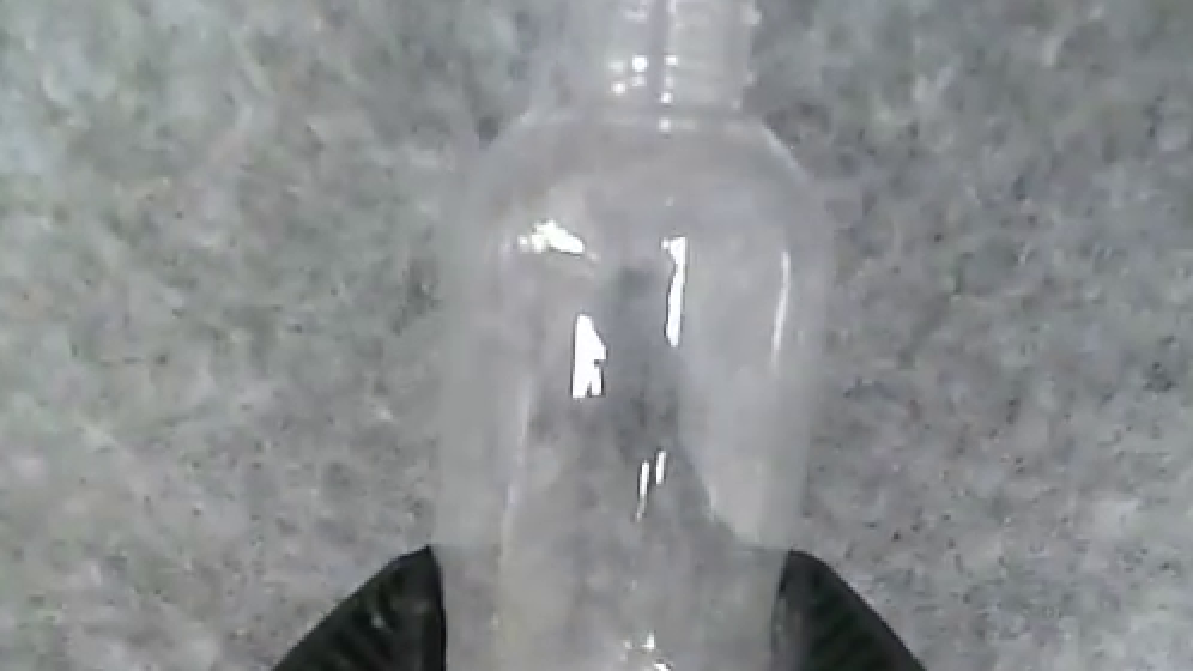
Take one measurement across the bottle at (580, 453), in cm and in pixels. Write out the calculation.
Physical span ≈ 4.7 cm
Edges: (441, 440), (804, 476)
Span in the image = √((804 - 441)² + (476 - 440)²) = 365 px
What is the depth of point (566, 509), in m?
0.133
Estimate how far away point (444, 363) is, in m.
0.134
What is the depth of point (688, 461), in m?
0.132
